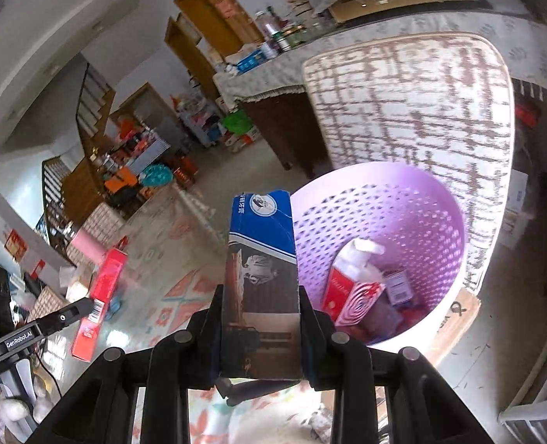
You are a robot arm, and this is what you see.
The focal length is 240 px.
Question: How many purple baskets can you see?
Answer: One

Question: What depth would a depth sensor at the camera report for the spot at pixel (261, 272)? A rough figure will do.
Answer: About 10cm.

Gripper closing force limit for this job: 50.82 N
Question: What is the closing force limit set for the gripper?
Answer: 50.82 N

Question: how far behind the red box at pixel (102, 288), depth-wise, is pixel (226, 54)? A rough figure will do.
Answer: About 204cm.

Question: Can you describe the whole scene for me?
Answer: A black gripper holds up a box in a home, with a purple basket containing a few packages resting on a chair beside a table. Another gripper at the left is near a red box above the patterned tabletop. In the background there are a staircase railing, a cluttered area and a counter covered with a cloth.

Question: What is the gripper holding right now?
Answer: A box with a blue top and a dark picture

